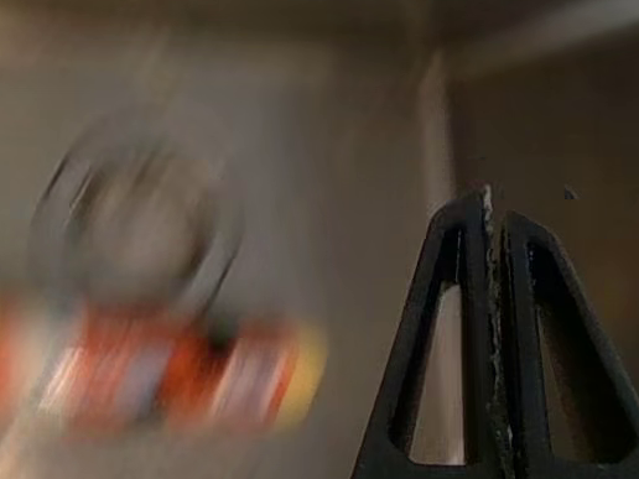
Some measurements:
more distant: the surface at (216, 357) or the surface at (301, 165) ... the surface at (301, 165)
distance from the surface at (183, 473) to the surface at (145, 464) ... 2.6 centimeters
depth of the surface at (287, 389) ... 48.3 centimeters
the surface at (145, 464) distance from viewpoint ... 48.5 centimeters
